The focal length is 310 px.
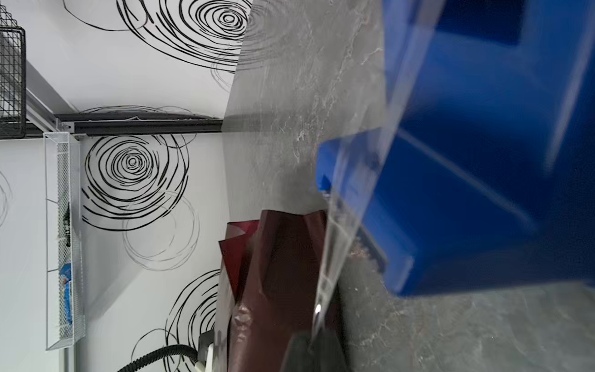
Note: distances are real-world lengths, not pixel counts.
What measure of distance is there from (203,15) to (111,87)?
348mm

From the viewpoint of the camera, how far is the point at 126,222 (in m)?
0.845

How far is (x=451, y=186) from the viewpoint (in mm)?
65

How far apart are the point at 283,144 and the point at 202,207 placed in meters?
0.626

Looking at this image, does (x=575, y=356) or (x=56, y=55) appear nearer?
(x=575, y=356)

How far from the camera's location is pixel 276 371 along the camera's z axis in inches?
8.03

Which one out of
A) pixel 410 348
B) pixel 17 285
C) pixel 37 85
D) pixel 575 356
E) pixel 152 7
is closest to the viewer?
pixel 575 356

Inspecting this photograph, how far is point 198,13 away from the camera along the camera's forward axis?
52.0cm

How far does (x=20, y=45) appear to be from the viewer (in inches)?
17.48

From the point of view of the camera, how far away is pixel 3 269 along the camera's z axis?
74.9 cm

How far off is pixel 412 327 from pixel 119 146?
91.6 cm

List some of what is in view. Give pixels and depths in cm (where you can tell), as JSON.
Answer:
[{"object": "clear tape strip", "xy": [333, 249]}, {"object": "blue tape dispenser", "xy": [546, 138], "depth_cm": 4.7}]

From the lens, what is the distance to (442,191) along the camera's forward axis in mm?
63

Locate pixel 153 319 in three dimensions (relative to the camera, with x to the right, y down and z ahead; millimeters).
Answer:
(-371, 323, 827)

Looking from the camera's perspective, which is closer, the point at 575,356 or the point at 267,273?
the point at 575,356

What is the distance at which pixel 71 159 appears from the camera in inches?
30.41

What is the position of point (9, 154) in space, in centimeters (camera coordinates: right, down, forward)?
(-71.0, -7.4, 78.5)

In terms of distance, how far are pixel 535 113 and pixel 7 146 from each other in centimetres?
106.1
